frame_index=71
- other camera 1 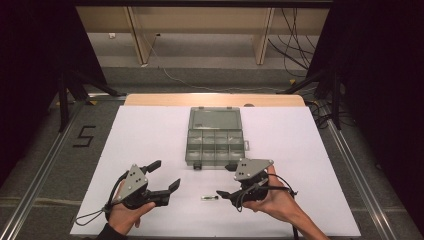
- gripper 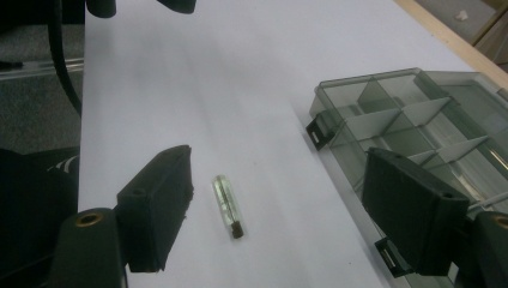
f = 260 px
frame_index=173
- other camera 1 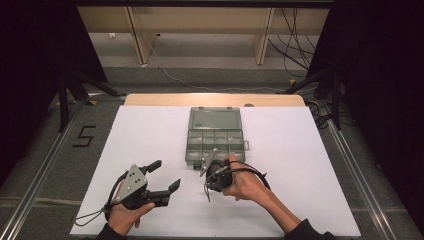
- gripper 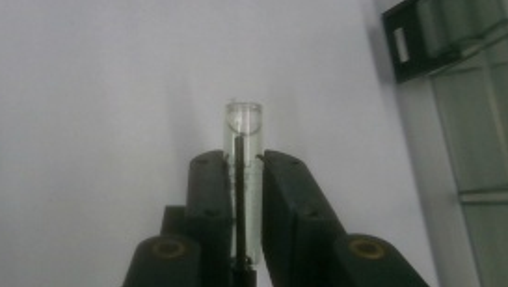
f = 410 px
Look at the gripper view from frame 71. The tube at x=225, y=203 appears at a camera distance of 21 centimetres.
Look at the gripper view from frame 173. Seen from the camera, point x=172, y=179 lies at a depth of 14 centimetres.
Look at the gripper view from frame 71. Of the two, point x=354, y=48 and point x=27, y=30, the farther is point x=27, y=30.
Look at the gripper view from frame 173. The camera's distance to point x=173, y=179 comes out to 14 centimetres.
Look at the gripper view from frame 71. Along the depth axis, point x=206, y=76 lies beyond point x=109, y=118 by 5 centimetres.
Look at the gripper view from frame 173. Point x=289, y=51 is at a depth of 16 centimetres.
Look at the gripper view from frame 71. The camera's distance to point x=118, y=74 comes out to 28 centimetres.
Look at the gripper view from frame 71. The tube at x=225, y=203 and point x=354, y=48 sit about 29 centimetres from each other.
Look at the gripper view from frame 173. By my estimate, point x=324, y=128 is 15 centimetres from the camera.
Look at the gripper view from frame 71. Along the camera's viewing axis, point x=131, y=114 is 25 centimetres out.
